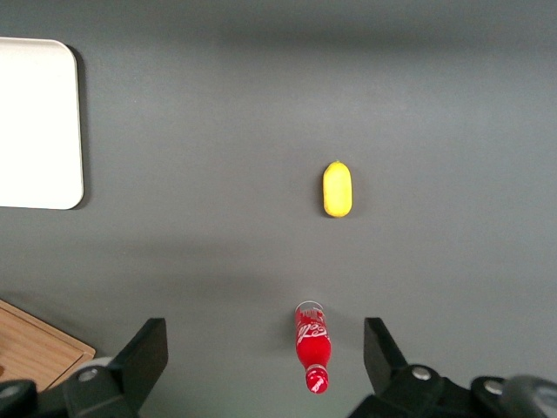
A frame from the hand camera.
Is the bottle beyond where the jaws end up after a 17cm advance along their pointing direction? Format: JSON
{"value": true}
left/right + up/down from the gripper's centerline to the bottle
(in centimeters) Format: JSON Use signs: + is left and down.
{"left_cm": -5.1, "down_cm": 17.4}
